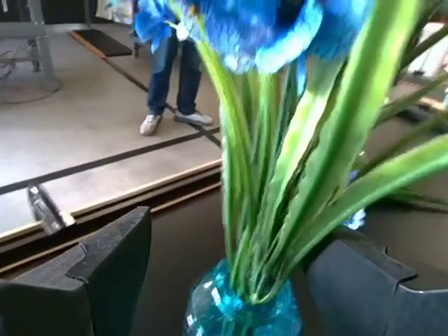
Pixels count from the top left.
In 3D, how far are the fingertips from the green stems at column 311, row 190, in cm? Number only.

3.9

